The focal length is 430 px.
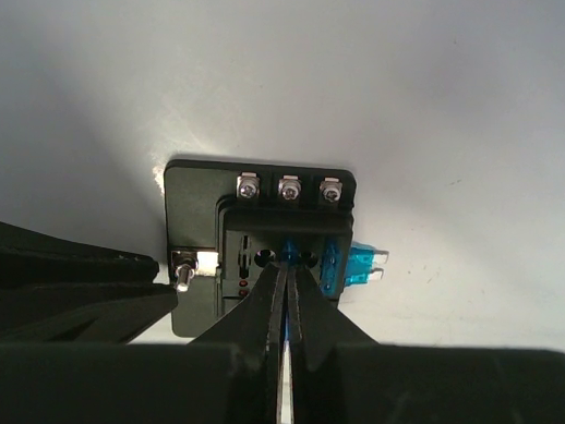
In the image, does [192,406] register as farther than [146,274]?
No

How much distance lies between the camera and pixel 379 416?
30 millimetres

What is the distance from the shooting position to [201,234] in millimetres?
159

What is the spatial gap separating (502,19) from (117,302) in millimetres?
148

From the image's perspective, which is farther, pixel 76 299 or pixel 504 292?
pixel 504 292

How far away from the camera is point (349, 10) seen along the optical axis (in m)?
0.130

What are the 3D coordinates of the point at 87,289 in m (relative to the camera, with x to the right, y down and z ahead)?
(-0.057, 0.023, 0.127)

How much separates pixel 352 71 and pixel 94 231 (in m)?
0.112

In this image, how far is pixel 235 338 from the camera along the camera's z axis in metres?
0.081

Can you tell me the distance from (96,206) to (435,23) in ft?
0.435

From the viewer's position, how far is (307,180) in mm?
152

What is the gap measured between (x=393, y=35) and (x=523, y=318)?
151 mm

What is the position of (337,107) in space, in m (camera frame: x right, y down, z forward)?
(0.019, -0.035, 0.145)

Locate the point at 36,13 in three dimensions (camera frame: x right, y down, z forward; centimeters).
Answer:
(-7.2, -5.8, 12.8)

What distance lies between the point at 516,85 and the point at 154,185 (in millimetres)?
131

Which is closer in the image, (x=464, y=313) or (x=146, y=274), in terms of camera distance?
(x=146, y=274)

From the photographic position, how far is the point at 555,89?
0.144 metres

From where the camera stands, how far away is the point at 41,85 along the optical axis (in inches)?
5.44

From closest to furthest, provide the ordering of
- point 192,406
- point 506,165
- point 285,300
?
point 192,406
point 285,300
point 506,165

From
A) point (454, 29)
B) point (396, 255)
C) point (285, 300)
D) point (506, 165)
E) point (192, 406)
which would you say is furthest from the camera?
point (396, 255)

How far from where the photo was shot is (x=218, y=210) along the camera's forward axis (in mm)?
151

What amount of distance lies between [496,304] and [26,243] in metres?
0.192

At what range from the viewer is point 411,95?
144mm
